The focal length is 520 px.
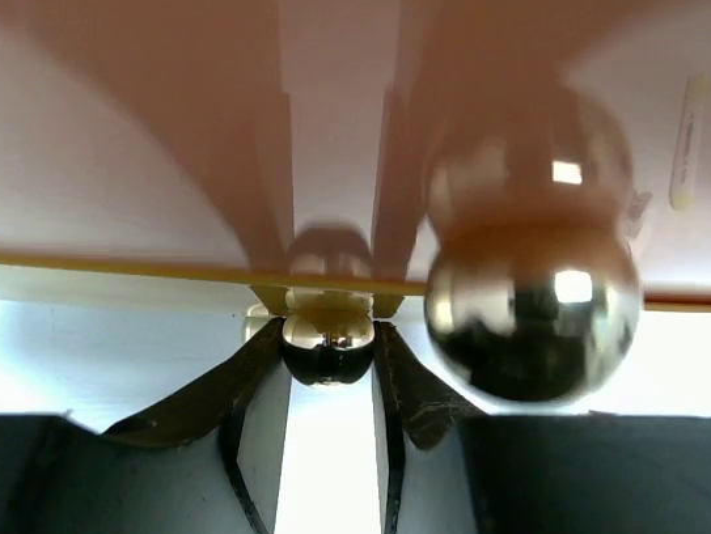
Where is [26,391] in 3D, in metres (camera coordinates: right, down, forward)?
(-0.142, 0.054, 0.218)

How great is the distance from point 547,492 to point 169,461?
4.7 cm

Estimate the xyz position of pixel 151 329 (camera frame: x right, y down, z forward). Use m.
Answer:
(-0.095, 0.029, 0.237)

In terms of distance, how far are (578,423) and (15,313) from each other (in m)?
0.247

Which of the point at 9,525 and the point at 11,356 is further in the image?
the point at 11,356

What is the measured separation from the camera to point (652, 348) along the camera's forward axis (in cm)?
33.7

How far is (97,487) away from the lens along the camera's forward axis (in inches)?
1.88

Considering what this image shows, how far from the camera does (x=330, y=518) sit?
0.254 metres

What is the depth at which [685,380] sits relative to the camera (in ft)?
1.119

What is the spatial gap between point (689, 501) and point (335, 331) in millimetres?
100

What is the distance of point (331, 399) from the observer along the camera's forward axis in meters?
0.261

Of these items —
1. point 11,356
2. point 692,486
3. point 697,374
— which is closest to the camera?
point 692,486

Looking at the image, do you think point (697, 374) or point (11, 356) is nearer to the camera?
point (11, 356)

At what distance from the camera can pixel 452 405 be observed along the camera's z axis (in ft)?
0.279

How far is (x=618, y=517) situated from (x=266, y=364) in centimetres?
9.5

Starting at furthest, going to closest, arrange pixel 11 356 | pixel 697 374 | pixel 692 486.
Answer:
pixel 697 374
pixel 11 356
pixel 692 486

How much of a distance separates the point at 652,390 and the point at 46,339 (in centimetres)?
35.1

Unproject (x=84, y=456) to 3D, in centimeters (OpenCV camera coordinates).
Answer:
(-2.4, 1.7, 4.4)

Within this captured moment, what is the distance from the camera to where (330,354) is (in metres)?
0.127

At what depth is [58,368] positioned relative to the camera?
22.3 centimetres

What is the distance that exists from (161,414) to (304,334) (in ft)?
0.170

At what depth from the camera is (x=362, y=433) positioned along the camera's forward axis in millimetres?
264
